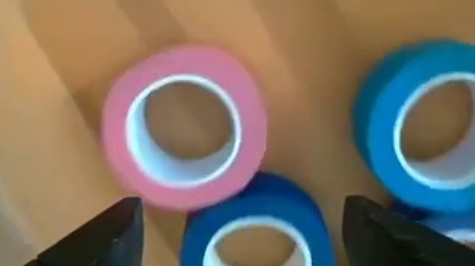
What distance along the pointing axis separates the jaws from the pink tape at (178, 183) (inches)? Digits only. 2.5
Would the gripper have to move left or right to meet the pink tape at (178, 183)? left
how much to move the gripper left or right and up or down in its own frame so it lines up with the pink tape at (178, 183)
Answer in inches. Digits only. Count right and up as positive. (-0.8, -0.9)
